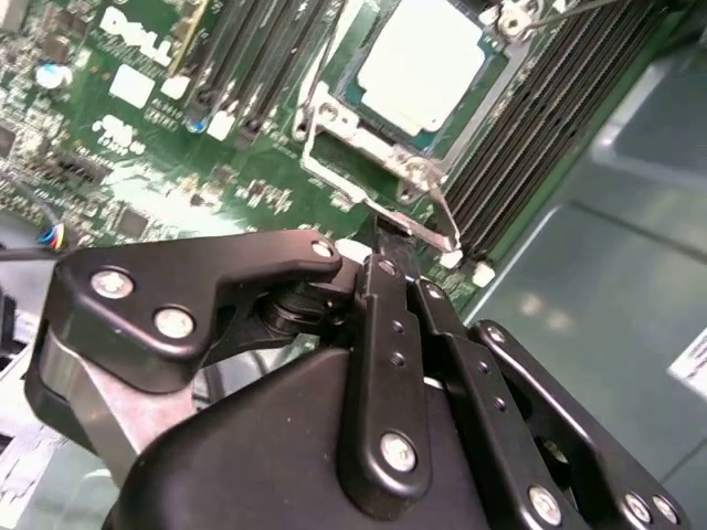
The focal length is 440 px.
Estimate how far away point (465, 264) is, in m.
0.20
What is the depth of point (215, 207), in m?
0.20
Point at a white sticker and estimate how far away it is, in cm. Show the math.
Position in the image: (134, 87)
Edge pixels: (124, 101), (140, 71)
Size in pixels = sqrt((140 - 124)^2 + (101 - 71)^2) = 34 px
Actual size ≈ 1.3 cm
Depth = focal length * actual size / size in pixels = 440 * 1.3 / 34 = 16.8 cm
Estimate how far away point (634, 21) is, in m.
0.19
